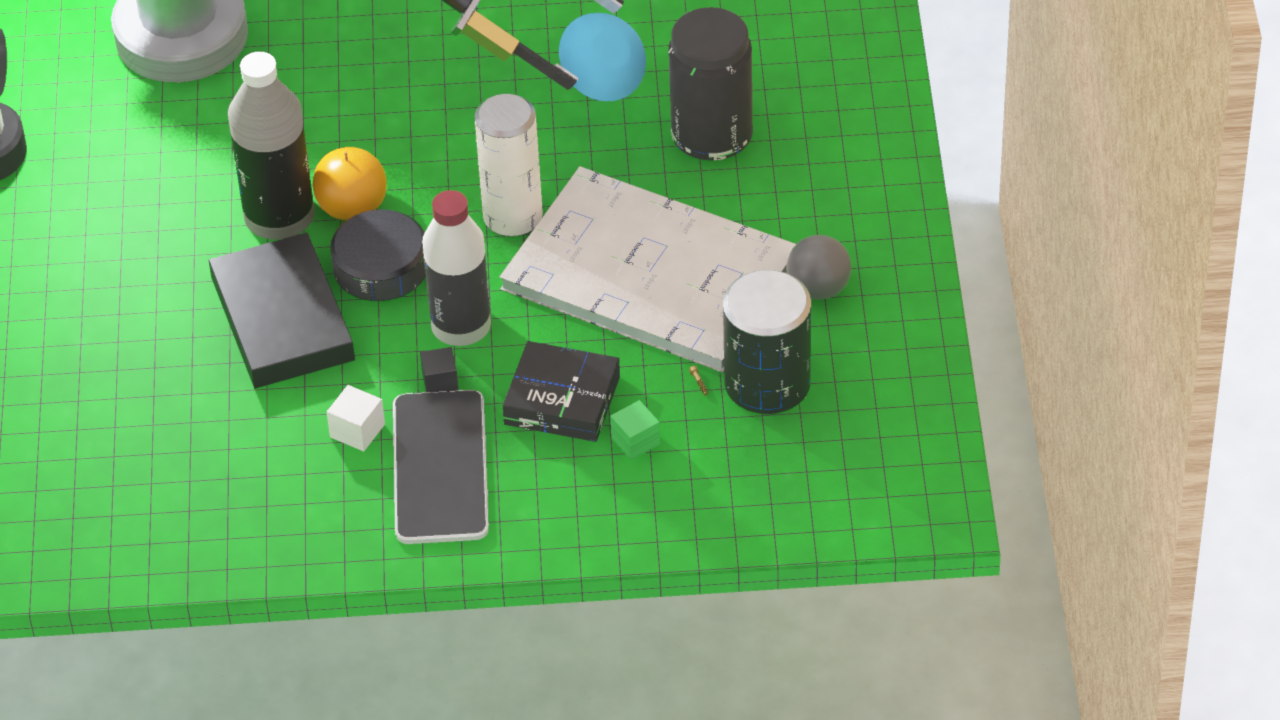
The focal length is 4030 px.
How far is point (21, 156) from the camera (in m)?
3.66
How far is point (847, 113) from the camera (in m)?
3.68
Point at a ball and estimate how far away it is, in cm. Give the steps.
Pixel: (820, 265)
Opposite edges: (798, 242), (842, 288)
Span in the image = sqrt((842 - 798)^2 + (288 - 242)^2) = 64 px
Physical span ≈ 5.5 cm
Depth = focal length * physical span / span in the image = 4030 * 5.5 / 64 = 346.3 cm
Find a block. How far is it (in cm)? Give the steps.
Pixel: (355, 418)
Opposite edges: (330, 407), (380, 428)
Span in the image = sqrt((380 - 330)^2 + (428 - 407)^2) = 54 px
Physical span ≈ 4.7 cm
Depth = focal length * physical span / span in the image = 4030 * 4.7 / 54 = 350.8 cm
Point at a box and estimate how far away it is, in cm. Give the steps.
Pixel: (561, 391)
Opposite edges: (512, 381), (611, 400)
Span in the image = sqrt((611 - 512)^2 + (400 - 381)^2) = 101 px
Physical span ≈ 8.7 cm
Depth = focal length * physical span / span in the image = 4030 * 8.7 / 101 = 347.1 cm
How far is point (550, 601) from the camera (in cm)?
335.1
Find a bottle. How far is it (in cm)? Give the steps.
Pixel: (456, 272)
Opposite edges: (426, 270), (485, 265)
Span in the image = sqrt((485 - 426)^2 + (270 - 265)^2) = 59 px
Physical span ≈ 5.0 cm
Depth = focal length * physical span / span in the image = 4030 * 5.0 / 59 = 341.5 cm
